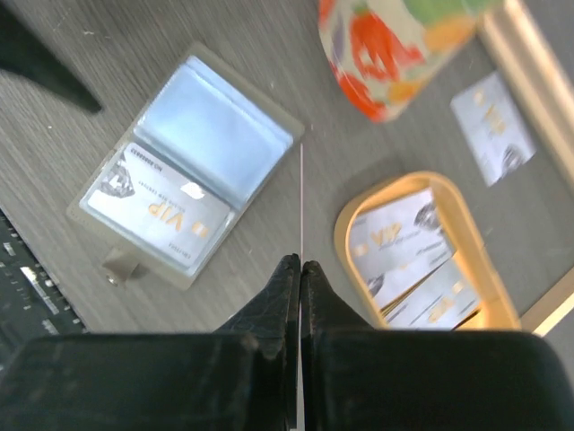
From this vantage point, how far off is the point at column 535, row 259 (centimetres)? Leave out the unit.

35.6

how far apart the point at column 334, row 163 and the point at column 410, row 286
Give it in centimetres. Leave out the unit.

12.3

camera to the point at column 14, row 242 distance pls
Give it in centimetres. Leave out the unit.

28.6

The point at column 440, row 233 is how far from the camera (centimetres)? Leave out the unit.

32.5

